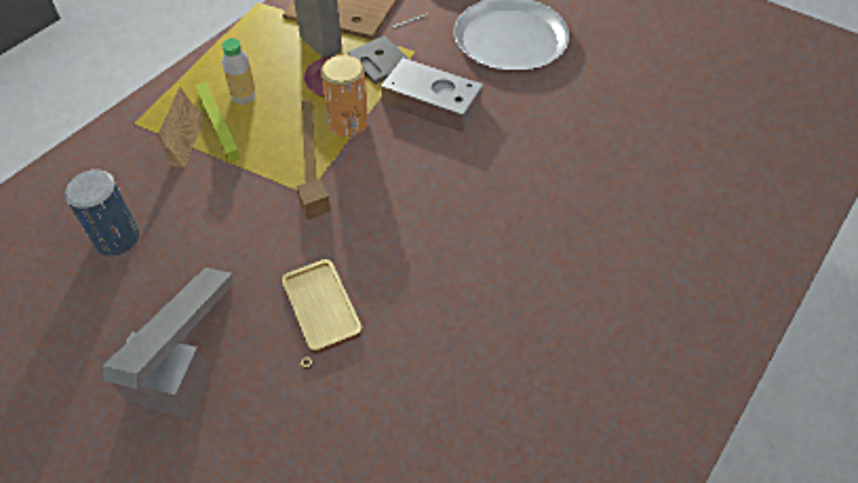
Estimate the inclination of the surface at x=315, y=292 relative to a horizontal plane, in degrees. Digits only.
0
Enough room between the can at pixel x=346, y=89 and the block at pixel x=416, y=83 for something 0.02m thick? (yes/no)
Yes
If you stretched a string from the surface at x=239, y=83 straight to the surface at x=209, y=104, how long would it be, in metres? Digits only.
0.06
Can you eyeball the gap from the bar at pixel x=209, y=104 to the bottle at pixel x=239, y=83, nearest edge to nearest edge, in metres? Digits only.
0.03
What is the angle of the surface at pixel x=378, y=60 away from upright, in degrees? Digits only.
85
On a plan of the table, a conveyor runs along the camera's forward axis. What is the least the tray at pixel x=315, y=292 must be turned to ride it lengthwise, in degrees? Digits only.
27
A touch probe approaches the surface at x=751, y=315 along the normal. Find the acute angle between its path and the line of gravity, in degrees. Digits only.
0
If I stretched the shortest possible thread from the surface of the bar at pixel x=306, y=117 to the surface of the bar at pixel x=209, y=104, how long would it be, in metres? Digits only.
0.10
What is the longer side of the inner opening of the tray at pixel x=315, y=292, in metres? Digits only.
0.12
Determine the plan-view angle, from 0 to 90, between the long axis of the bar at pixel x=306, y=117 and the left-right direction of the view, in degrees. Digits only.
82
